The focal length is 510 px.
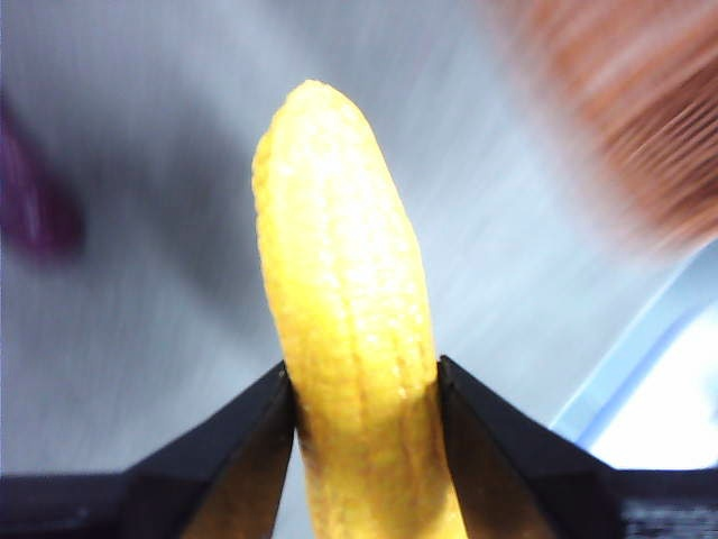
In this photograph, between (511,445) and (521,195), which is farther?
(521,195)

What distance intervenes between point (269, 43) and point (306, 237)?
257mm

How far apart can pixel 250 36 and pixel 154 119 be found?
0.263 feet

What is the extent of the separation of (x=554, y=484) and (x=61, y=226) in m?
0.280

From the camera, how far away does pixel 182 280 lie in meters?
0.285

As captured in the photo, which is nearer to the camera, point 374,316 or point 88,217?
point 374,316

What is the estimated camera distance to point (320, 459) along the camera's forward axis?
0.111m

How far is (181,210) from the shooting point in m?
0.291

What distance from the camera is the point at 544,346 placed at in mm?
346

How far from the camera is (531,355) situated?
342mm

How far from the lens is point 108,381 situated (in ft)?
0.874

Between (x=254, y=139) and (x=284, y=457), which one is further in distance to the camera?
(x=254, y=139)

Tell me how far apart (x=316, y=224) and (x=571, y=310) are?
0.972 feet

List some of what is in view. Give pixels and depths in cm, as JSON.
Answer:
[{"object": "corn cob", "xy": [341, 326], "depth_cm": 10.4}]

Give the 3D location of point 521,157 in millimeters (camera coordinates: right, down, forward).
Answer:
(109, -80, 362)

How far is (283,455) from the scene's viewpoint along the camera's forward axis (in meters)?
0.107

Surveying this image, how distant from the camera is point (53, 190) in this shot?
0.273 meters

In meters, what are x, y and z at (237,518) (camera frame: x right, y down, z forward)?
(-0.021, 0.039, 0.081)
